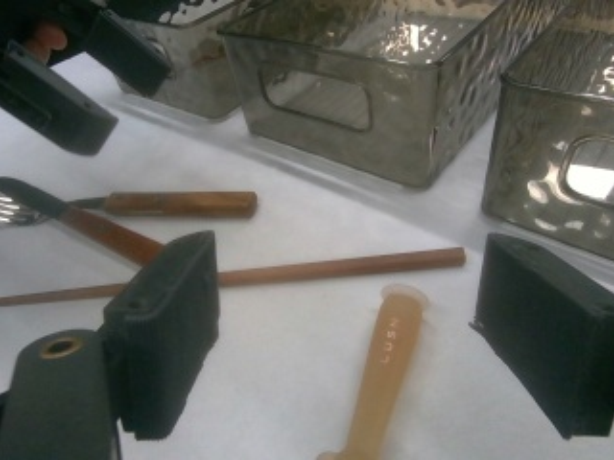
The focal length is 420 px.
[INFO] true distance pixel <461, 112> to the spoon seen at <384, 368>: 15.3 cm
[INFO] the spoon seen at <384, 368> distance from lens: 16.3 cm
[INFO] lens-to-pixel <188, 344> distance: 8.0 cm
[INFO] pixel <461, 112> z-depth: 23.5 cm
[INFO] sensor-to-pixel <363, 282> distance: 20.4 cm
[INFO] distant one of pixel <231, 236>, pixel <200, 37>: pixel <200, 37>
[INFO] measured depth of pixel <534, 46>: 18.5 cm
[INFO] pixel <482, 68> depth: 23.5 cm
